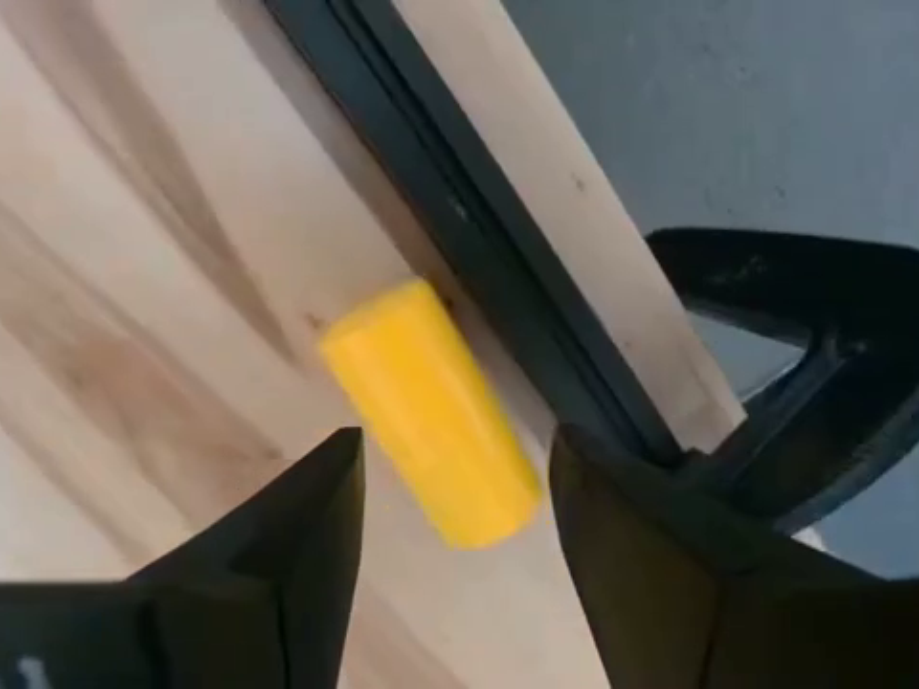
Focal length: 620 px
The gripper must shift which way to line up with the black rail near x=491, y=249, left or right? right
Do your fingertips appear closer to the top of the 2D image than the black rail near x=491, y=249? no
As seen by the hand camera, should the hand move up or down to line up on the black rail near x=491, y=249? up
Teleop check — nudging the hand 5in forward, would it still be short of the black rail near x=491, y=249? no
